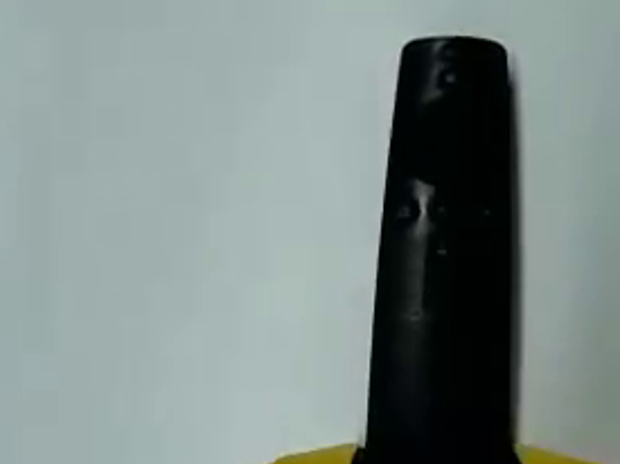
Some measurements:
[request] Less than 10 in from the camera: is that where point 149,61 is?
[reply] yes
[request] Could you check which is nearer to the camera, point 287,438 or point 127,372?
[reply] point 287,438
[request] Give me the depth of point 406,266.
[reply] ~4.9 in
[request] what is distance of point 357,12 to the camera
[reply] ~7.5 in
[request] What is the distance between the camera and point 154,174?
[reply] ~7.5 in
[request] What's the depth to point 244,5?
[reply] ~8.3 in
